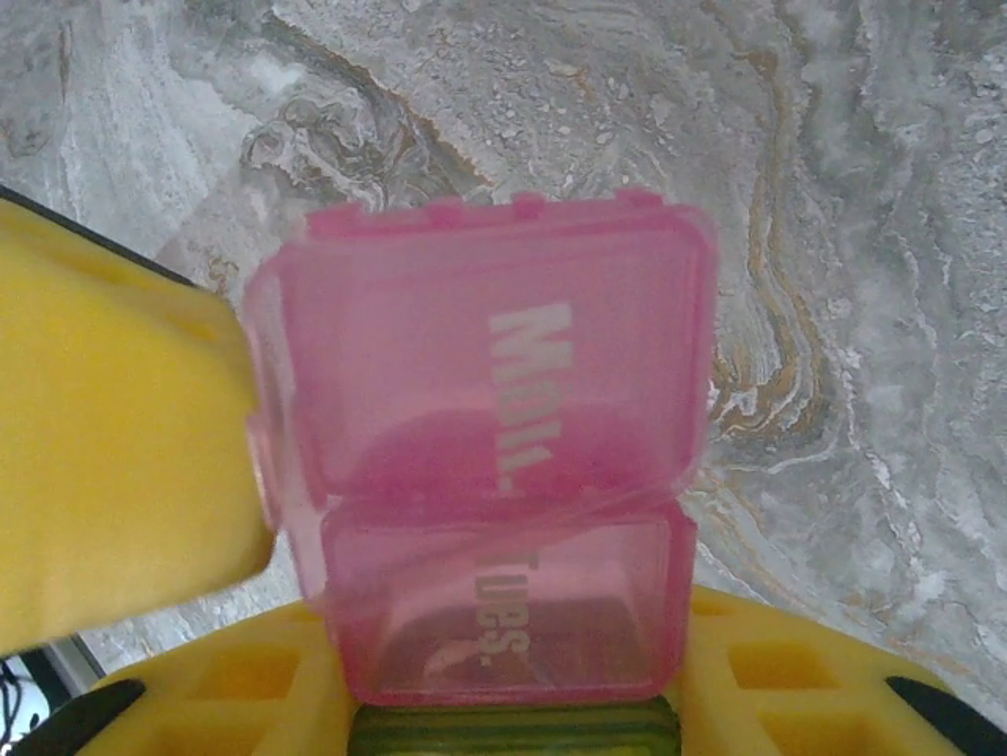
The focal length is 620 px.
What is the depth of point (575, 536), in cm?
6.4
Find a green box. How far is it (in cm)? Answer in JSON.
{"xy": [504, 734], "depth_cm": 6.8}
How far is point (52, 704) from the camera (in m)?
0.326
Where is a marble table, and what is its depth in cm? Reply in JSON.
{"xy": [850, 237], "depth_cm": 18.1}
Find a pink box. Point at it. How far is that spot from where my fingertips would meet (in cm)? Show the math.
Where the fingertips would meet: at (512, 611), depth ≈ 9.3 cm
Pink box: at (488, 363), depth ≈ 6.0 cm
Ahead = object depth − fingertip depth = 6.0 − 9.3 = -3.3 cm
Right of the fingertips ≈ -0.3 cm
Down from the fingertips ≈ -3.7 cm
Distance = √(ahead² + right² + down²) = √((-3.3)² + (-0.3)² + (-3.7)²) = 5.0 cm
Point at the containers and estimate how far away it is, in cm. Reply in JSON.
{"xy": [496, 520], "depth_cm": 6.4}
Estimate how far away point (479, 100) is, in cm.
24.2
